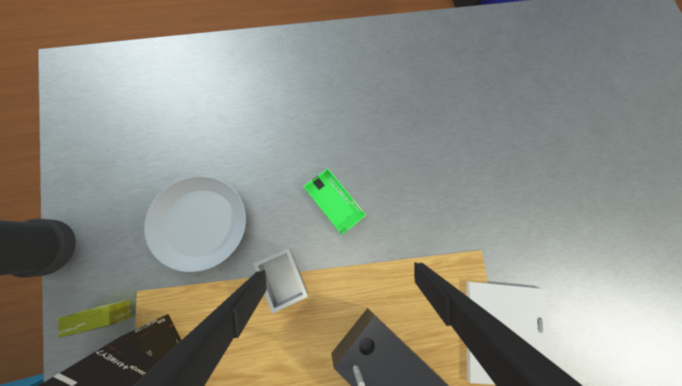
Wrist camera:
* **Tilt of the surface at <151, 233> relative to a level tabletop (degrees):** 36
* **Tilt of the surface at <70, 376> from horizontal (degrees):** 37
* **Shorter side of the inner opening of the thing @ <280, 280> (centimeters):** 4.8
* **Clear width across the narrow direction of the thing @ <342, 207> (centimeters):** 5.3
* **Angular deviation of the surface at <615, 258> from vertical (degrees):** 90
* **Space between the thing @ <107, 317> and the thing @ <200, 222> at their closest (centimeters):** 7.6
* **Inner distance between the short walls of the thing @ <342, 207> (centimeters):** 10.9
